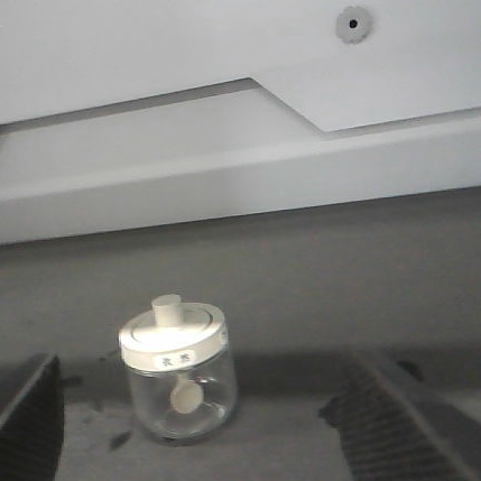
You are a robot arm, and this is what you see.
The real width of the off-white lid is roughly 8.1 centimetres.
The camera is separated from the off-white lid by 39.6 centimetres.
